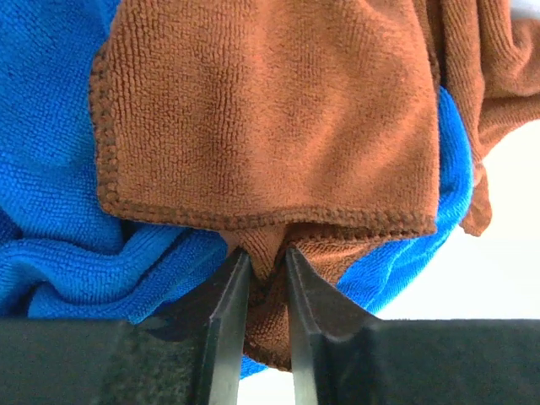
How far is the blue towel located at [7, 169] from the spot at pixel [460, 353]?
~11.2 cm

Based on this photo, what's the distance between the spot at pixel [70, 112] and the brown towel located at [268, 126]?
~5.9 cm

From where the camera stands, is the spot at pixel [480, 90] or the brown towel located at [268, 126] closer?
The brown towel located at [268, 126]

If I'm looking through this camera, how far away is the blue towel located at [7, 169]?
~9.7 cm

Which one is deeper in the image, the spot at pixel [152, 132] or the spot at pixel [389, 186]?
The spot at pixel [389, 186]

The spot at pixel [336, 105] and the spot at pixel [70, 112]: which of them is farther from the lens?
The spot at pixel [336, 105]

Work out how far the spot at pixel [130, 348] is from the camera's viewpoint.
~3.3 cm

